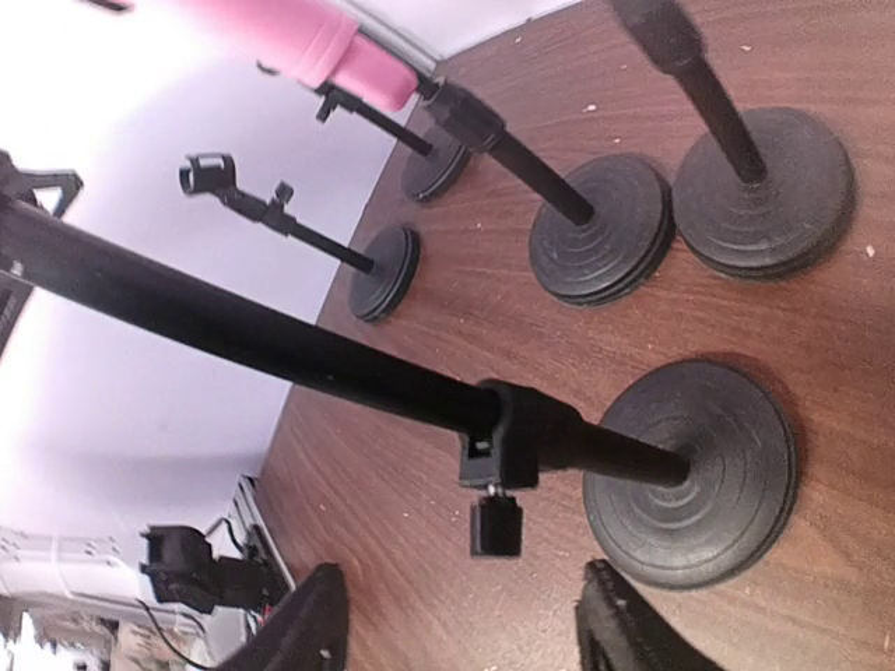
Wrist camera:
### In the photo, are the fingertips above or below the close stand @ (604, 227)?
below

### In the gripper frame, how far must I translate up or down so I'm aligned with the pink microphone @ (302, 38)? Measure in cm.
12.5 up

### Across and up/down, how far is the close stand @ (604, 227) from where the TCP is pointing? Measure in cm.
8.9 right; 3.5 up

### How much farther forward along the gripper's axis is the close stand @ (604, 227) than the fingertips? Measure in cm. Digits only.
21.5

